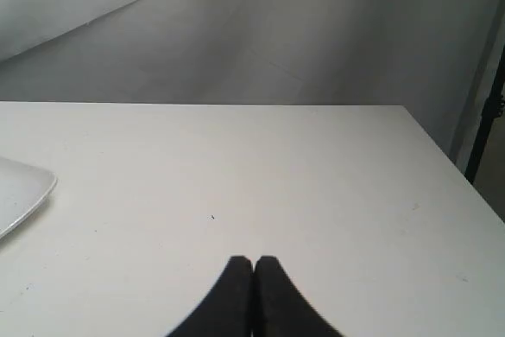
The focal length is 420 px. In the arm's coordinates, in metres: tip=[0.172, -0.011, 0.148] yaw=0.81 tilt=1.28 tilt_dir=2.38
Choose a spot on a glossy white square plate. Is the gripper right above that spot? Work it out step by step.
Glossy white square plate: pixel (9, 187)
Where the gripper would land: below the picture
Offset right in the picture ~ -0.239 m
Offset up in the picture ~ 0.278 m
Picture right, in the arm's axes = (cos(yaw), sin(yaw)) = (cos(0.81), sin(0.81)) = (0.689, 0.724)
Picture up, in the arm's axes = (-sin(yaw), cos(yaw)) = (-0.724, 0.689)
Move = offset right * picture right + offset up * picture up = -0.239 * (0.689, 0.724) + 0.278 * (-0.724, 0.689) = (-0.366, 0.019) m
Target = tip + move = (0.172, -0.011) + (-0.366, 0.019) = (-0.194, 0.008) m
Distance to move = sqrt((-0.366)**2 + 0.019**2) = 0.366 m
Lined up (within 0.02 m)? 0.366 >= 0.02, so no
